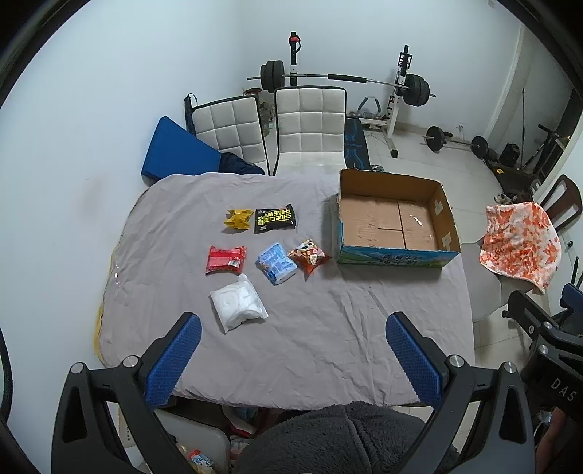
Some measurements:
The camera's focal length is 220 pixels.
Operator: Give the 3D distance separating the point at (421, 271) and the point at (188, 270).
A) 475 millimetres
B) 669 millimetres
Robot: B)
Operator: Depth estimate for the point at (466, 176), please.
A) 1768 millimetres
B) 988 millimetres
Robot: A)
Operator: How far from the point at (106, 177) is the point at (417, 93)?
A) 3715 millimetres
B) 2176 millimetres
C) 6343 millimetres
D) 10830 millimetres
Robot: B)
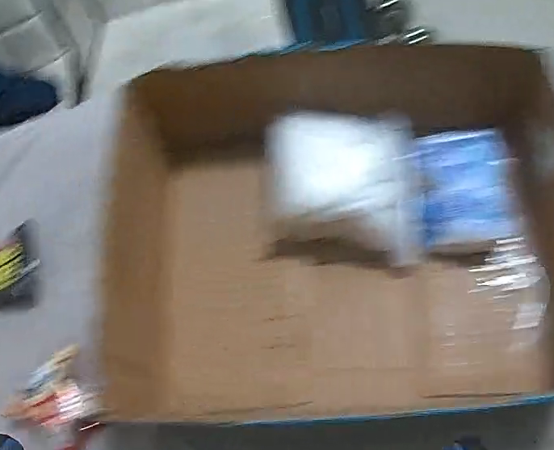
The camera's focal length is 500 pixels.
Operator: Give the 3D distance separating the point at (250, 254) and the point at (273, 13).
A) 2081 millimetres
B) 1231 millimetres
C) 3517 millimetres
D) 729 millimetres
Robot: D)
Operator: Depth estimate for the point at (325, 21), please.
A) 1357 millimetres
B) 920 millimetres
Robot: A)
Operator: How far from the point at (47, 173) is the point at (49, 314)?
A) 104 millimetres
B) 155 millimetres
C) 231 millimetres
Robot: B)
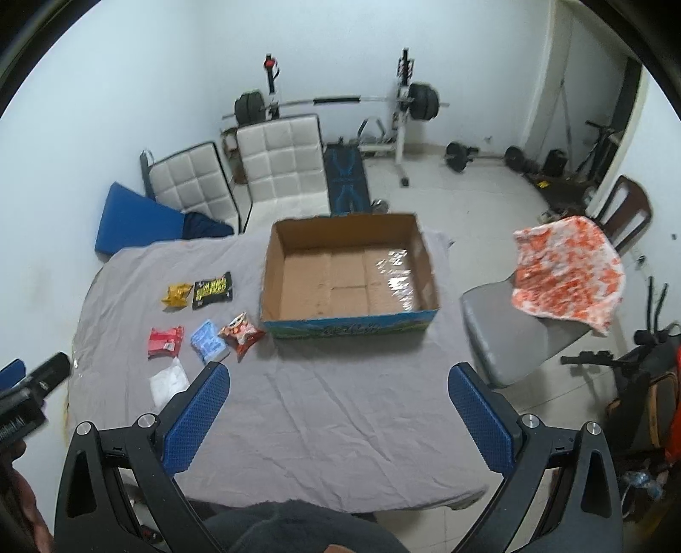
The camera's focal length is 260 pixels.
Operator: Give the 3D distance separating the point at (478, 86) and the point at (299, 382).
A) 6695 millimetres
B) 10751 millimetres
C) 4169 millimetres
D) 2596 millimetres
Robot: D)
Operator: Depth estimate for the point at (518, 118), please.
A) 3720 millimetres
B) 2564 millimetres
C) 1219 millimetres
D) 1768 millimetres
Robot: D)
Operator: How far from the point at (297, 443) is the point at (411, 169)?
A) 2255 millimetres
B) 11147 millimetres
C) 3841 millimetres
D) 6544 millimetres
Robot: A)
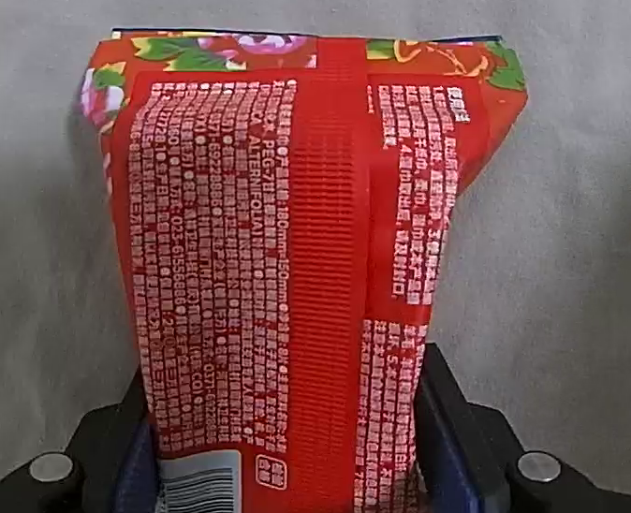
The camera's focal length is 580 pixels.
Operator: Give the 3D distance separating the point at (380, 283) and the point at (444, 33).
A) 119 millimetres
B) 83 millimetres
Robot: B)
Operator: Depth estimate for the point at (364, 101), please.
A) 179 millimetres
B) 85 millimetres
C) 259 millimetres
D) 123 millimetres
Robot: B)
Operator: How far from the point at (364, 101) is the point at (564, 330)?
A) 101 millimetres
B) 70 millimetres
Robot: A)
